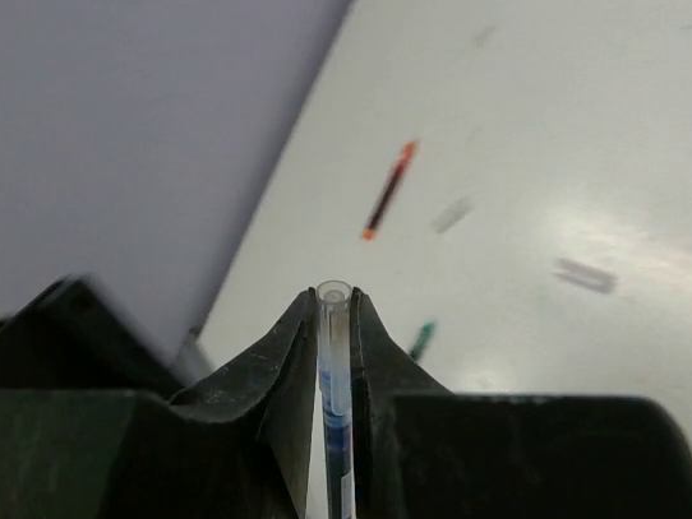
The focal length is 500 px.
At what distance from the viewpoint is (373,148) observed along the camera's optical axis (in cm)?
58.0

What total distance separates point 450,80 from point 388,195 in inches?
5.34

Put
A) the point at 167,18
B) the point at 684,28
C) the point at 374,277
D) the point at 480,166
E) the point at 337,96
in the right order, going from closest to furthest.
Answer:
the point at 684,28 → the point at 480,166 → the point at 374,277 → the point at 167,18 → the point at 337,96

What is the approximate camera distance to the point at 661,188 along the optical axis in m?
0.35

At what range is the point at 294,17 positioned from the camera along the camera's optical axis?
0.66 m

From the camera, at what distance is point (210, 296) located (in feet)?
2.55

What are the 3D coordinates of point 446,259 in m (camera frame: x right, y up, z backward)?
(0.095, 0.000, -0.474)

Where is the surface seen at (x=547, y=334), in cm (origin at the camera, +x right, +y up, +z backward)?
(15.7, -5.9, -39.2)

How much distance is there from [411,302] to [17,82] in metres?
0.47

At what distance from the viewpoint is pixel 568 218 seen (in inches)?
15.62

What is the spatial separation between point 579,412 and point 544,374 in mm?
387

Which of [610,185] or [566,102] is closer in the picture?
[610,185]

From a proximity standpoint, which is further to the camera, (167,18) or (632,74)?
(167,18)

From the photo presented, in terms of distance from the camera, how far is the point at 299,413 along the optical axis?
3.88 inches

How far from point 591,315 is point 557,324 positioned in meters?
0.03

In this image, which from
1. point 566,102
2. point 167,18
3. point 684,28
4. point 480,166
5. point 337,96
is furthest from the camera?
point 337,96

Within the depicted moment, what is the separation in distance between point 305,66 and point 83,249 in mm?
385

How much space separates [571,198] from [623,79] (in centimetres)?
10.1

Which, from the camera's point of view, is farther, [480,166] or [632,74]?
[480,166]

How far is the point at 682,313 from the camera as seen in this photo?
0.33 metres

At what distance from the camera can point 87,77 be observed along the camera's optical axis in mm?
557

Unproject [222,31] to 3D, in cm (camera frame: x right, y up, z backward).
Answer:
(-15.4, 28.6, -61.6)

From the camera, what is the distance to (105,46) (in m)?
0.55
